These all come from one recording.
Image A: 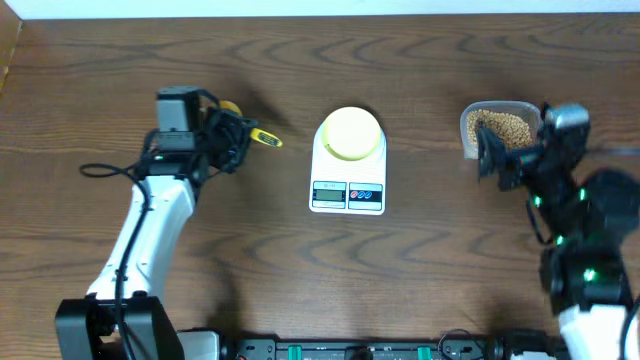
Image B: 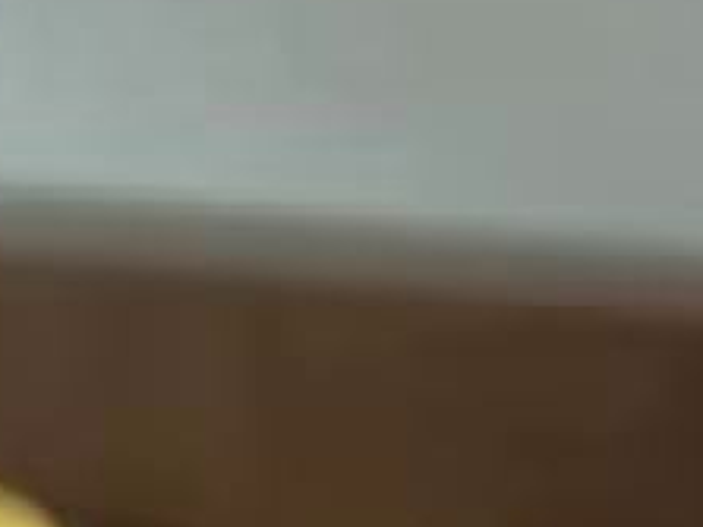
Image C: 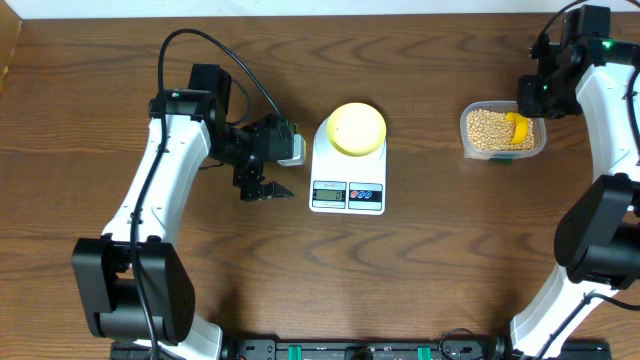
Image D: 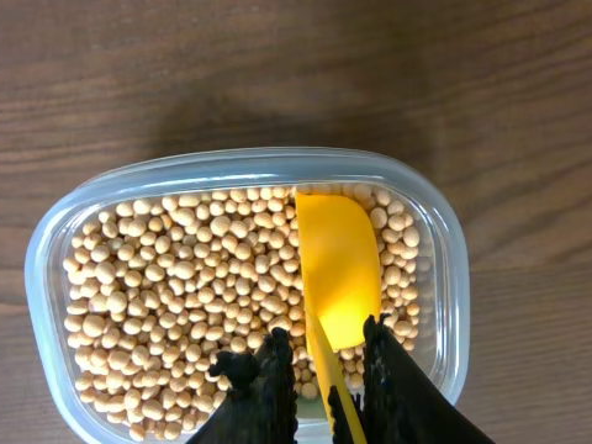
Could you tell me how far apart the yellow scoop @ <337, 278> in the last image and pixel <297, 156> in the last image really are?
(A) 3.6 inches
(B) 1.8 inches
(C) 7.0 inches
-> (B) 1.8 inches
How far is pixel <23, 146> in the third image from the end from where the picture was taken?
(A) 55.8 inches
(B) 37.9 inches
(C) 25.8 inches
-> (C) 25.8 inches
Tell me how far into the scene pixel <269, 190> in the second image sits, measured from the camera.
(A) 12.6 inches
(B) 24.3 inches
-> (B) 24.3 inches
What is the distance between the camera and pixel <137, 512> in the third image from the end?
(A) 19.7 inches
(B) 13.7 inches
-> (A) 19.7 inches
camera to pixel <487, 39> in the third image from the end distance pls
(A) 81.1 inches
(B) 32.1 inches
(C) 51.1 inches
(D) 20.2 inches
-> (D) 20.2 inches
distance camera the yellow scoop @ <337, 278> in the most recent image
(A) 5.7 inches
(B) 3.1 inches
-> (A) 5.7 inches
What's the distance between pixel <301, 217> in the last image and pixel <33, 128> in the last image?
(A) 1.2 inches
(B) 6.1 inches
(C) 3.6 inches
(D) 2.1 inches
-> (B) 6.1 inches
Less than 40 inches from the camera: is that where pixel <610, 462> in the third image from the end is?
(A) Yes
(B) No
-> (A) Yes
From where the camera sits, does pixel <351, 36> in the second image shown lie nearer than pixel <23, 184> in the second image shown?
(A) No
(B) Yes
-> (B) Yes
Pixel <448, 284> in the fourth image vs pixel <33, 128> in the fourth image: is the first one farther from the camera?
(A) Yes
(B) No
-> (B) No
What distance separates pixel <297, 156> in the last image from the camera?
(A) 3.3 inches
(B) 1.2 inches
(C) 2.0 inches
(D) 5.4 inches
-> (D) 5.4 inches
